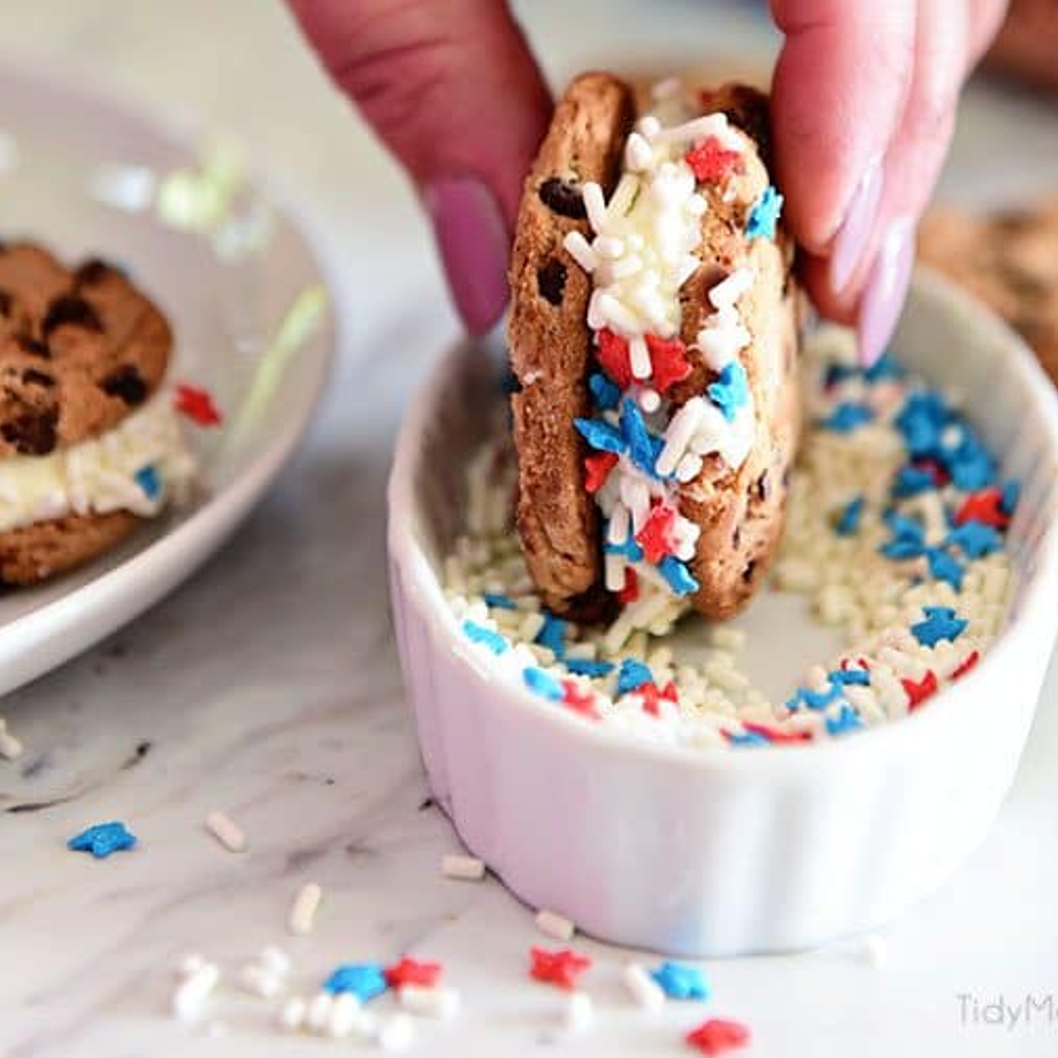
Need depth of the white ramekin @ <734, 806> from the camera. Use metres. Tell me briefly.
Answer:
About 0.353 m from the camera.
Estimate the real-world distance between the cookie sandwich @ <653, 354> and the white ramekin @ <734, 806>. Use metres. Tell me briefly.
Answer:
Around 0.050 m, point to point.
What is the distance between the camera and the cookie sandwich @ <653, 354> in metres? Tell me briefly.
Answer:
0.367 m or so.
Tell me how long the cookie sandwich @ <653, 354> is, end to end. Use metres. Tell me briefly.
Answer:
It's 0.060 m long.
